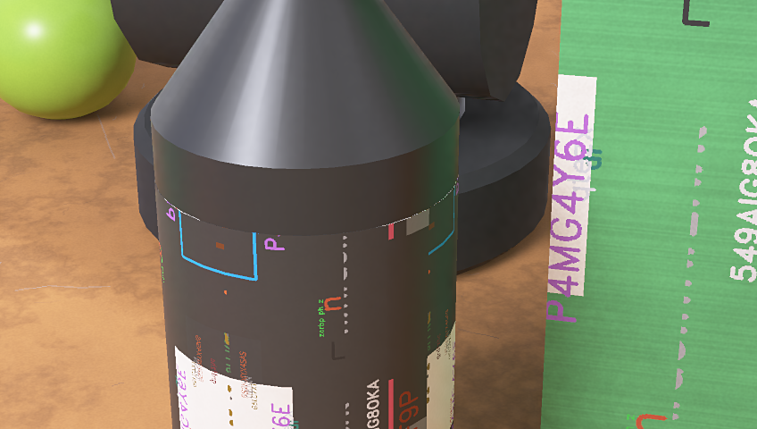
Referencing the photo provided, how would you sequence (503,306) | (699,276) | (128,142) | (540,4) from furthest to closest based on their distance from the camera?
(540,4)
(128,142)
(503,306)
(699,276)

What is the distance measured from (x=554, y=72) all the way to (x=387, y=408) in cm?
34.7

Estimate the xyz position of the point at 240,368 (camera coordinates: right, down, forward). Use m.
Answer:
(-0.030, 0.034, 0.334)

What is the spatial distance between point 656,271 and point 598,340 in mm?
24

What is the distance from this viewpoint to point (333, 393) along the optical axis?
0.33 metres

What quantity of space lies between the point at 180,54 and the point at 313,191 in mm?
196

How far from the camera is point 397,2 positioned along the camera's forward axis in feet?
1.48

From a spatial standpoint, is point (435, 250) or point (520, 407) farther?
point (520, 407)

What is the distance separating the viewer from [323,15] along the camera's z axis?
0.32 meters

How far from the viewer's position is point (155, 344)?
1.495ft

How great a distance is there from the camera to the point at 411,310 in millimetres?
335

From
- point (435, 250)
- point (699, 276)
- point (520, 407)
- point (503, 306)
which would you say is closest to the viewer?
point (435, 250)

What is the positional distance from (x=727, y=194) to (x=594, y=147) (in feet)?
0.10

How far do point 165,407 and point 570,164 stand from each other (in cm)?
13.9

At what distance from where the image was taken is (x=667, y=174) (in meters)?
0.35

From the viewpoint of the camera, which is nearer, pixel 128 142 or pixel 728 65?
pixel 728 65

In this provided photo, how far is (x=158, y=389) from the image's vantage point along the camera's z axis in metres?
0.43

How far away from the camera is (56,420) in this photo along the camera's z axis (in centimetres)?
41.9

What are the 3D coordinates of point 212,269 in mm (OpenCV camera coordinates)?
(-35, 12, 327)

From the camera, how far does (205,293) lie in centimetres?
33.1

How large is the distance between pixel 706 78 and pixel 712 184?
2.6 centimetres

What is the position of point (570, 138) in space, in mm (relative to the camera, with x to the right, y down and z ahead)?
(45, -17, 356)
